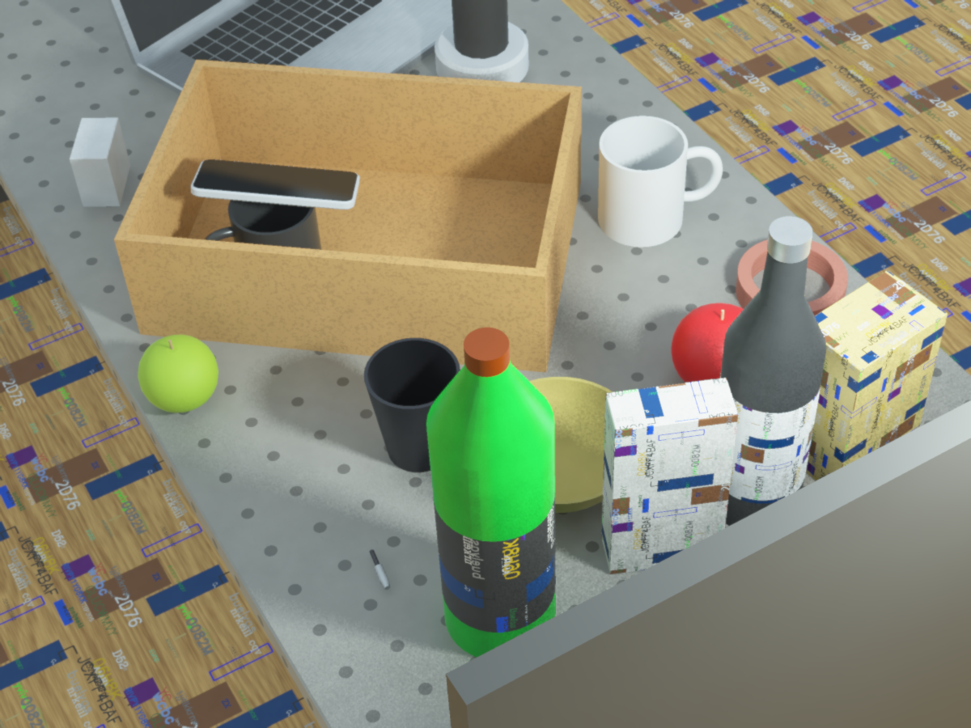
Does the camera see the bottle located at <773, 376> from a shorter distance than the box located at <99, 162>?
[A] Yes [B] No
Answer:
A
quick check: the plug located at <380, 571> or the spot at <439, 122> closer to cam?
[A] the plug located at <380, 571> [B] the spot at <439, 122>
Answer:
A
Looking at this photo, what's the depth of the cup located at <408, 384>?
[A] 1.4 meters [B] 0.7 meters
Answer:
A
